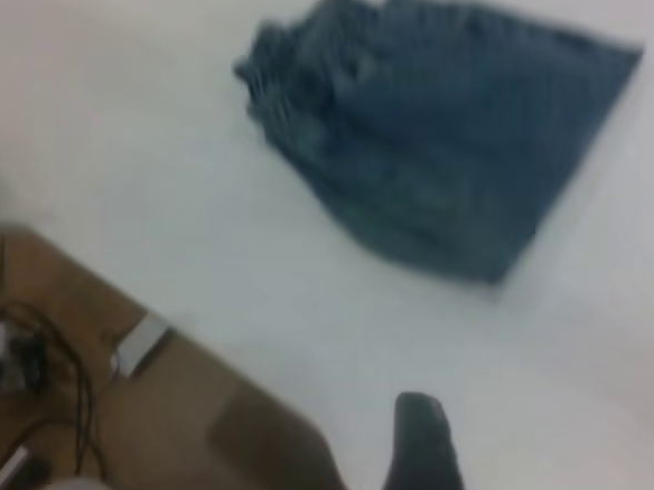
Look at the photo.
**I need to know which of the spot at pixel (77, 294) and the spot at pixel (262, 462) is farther from the camera.
(a) the spot at pixel (77, 294) (b) the spot at pixel (262, 462)**
a

**What's the camera's distance to the spot at pixel (29, 222)?
(a) 1159 millimeters (b) 573 millimeters**
b

**Measured from the camera, is the spot at pixel (469, 179) farther than the spot at pixel (557, 480)?
(a) Yes (b) No**
a

**Tell me whether the spot at pixel (428, 437) is closer to the camera than the spot at pixel (105, 347).
(a) No (b) Yes**
b

**The spot at pixel (428, 437) is how far from the spot at pixel (469, 179)?
(a) 442 millimeters (b) 804 millimeters**
a

**What's the straight distance from the spot at pixel (262, 462) over to the spot at pixel (29, 222)?
(a) 769 millimeters (b) 493 millimeters**
a

**Please compute the straight-line distance between the spot at pixel (105, 347) and the spot at pixel (557, 480).
(a) 3443 millimeters (b) 1104 millimeters (c) 1613 millimeters (d) 2357 millimeters**
b

